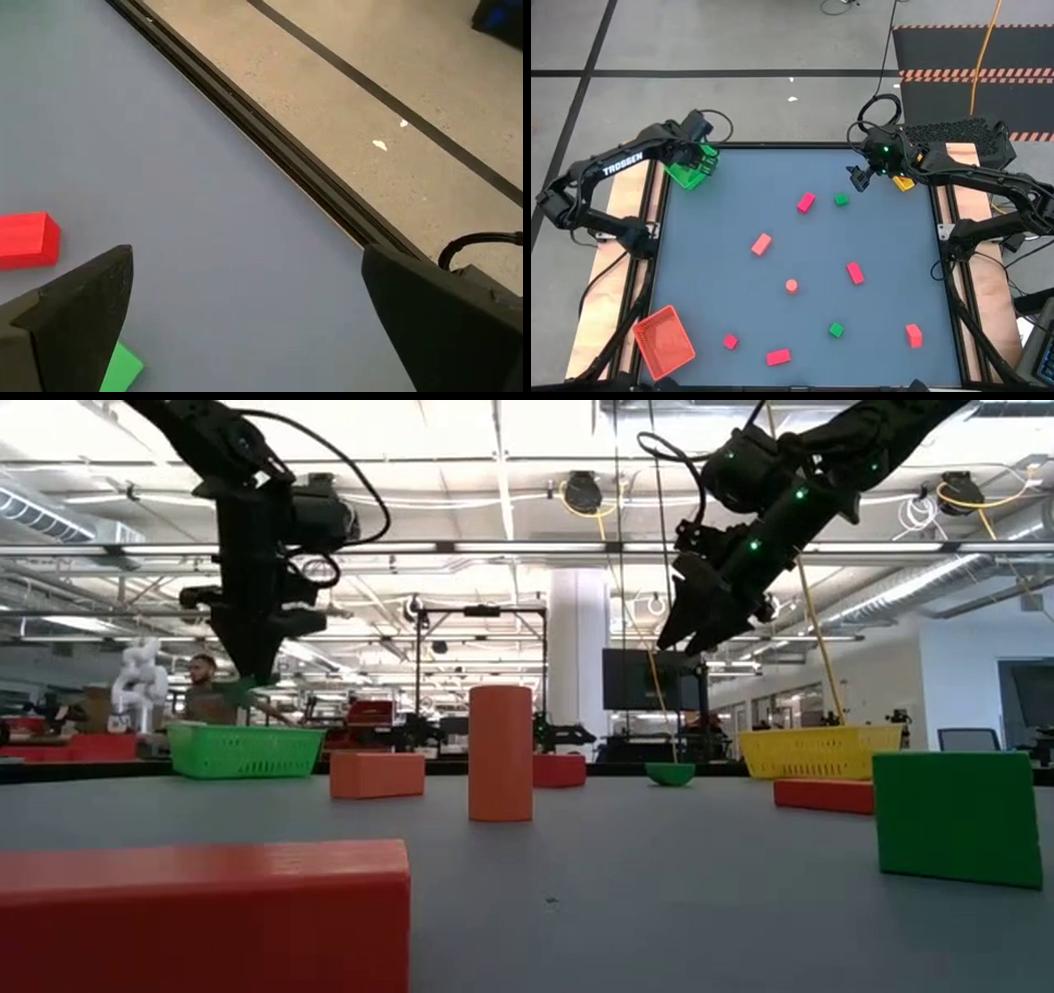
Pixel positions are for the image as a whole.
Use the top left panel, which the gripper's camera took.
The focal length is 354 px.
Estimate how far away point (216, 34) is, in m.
1.672
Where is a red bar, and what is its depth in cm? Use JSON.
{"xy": [3, 240], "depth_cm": 22.9}
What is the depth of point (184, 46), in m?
0.345
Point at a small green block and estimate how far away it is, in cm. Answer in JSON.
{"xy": [122, 368], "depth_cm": 20.8}
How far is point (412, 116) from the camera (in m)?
1.485
